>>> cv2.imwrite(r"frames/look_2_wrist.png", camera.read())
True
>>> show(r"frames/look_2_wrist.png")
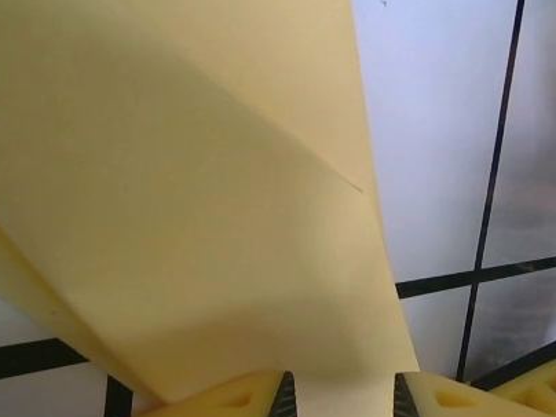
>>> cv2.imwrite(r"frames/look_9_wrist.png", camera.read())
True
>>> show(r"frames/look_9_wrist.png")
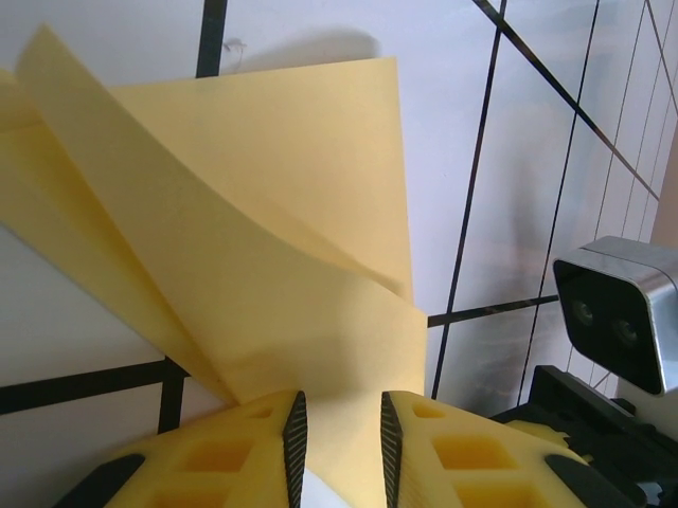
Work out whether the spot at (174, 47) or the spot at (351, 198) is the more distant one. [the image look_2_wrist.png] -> The spot at (351, 198).
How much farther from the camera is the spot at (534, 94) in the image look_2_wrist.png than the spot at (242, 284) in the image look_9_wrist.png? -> 71 mm.
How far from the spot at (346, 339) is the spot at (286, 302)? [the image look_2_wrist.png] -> 19 mm.
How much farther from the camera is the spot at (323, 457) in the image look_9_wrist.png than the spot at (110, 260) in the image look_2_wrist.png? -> 33 mm.
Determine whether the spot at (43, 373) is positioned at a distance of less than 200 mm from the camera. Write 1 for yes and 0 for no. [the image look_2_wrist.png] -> 1
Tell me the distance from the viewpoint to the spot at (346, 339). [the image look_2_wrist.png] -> 103 mm.
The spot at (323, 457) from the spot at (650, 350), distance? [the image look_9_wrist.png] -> 107 mm.
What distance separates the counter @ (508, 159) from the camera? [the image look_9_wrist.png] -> 160 mm.
